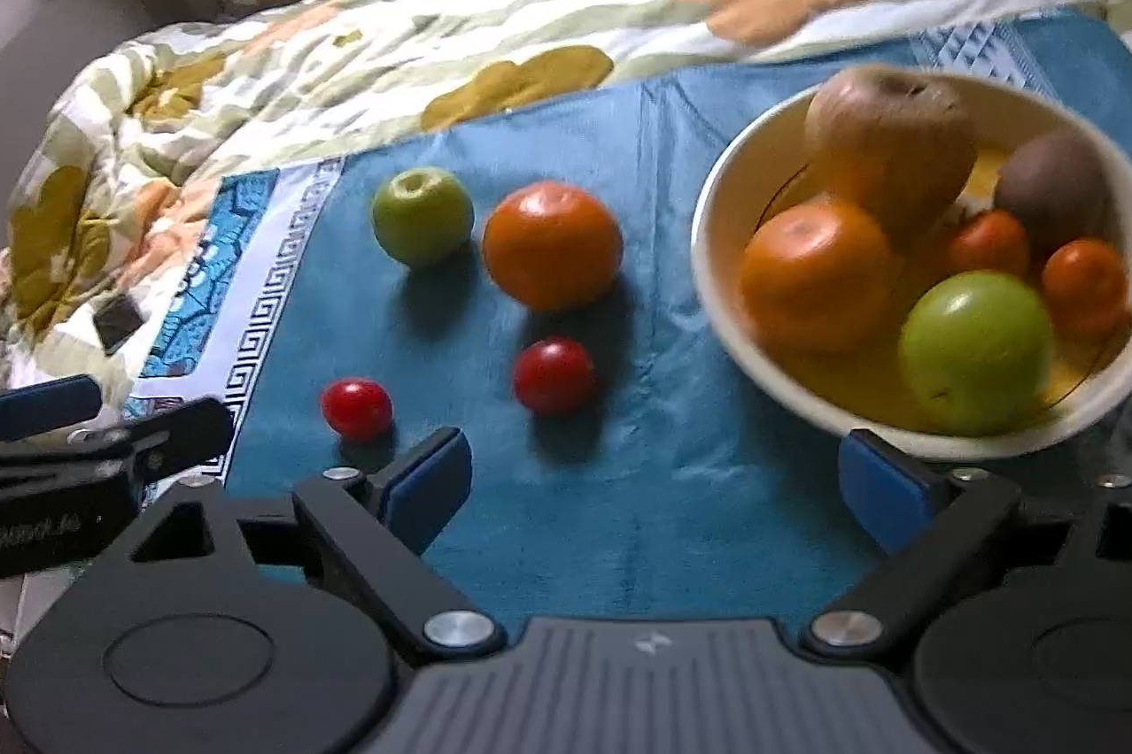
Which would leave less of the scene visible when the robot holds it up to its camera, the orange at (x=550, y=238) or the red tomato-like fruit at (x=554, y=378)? The orange
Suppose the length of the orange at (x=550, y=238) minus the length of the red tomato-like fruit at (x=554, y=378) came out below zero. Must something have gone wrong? Yes
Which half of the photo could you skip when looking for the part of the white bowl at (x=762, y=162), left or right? Left
